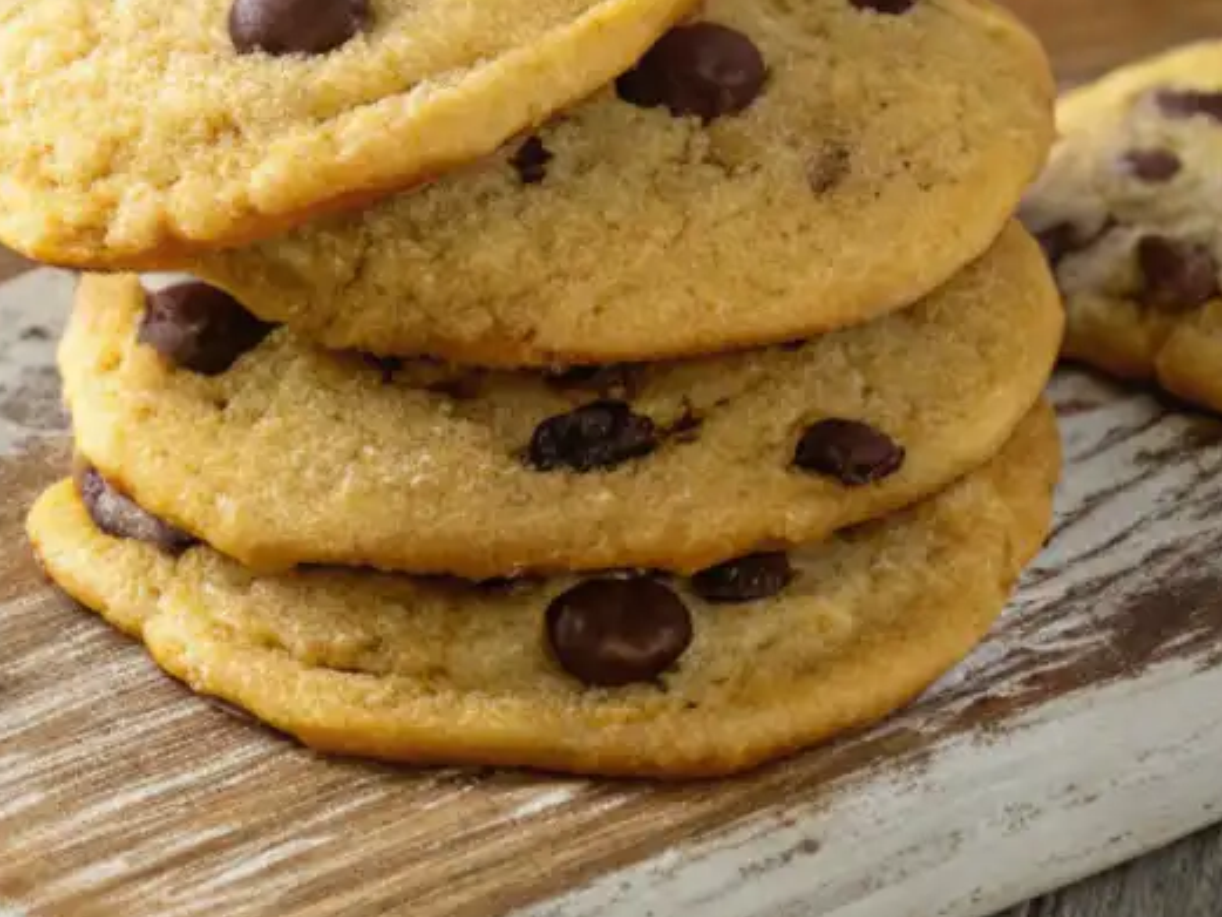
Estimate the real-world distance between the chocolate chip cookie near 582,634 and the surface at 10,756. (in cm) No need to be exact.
5 cm
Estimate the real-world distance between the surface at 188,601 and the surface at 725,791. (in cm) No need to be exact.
5 cm
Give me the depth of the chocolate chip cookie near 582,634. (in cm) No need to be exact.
50 cm
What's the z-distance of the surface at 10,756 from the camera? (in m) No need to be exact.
0.51 m
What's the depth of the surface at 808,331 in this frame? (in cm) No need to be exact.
50 cm
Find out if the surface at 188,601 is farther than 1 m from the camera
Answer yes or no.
no
